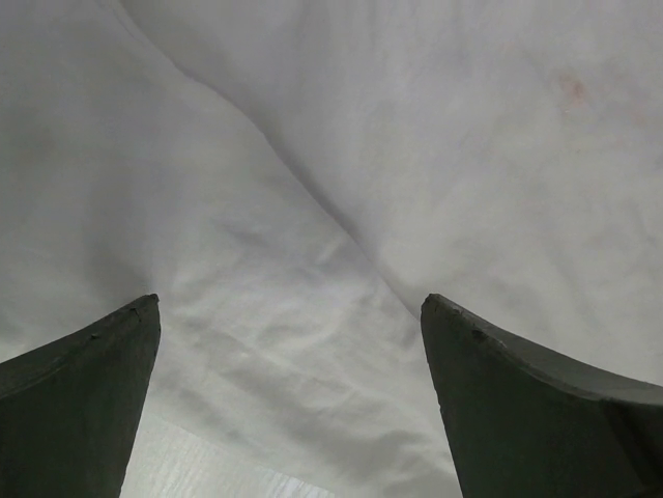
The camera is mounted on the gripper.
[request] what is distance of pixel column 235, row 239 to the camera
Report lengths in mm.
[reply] About 153 millimeters.
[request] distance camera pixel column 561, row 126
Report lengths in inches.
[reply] About 7.0 inches.
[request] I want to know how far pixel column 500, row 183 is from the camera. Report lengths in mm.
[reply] About 179 millimeters.
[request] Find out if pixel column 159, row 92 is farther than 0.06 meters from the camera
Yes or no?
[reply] Yes.
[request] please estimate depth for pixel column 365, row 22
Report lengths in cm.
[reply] About 13.8 centimeters.
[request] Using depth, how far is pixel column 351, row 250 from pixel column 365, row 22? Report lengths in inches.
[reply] About 3.0 inches.
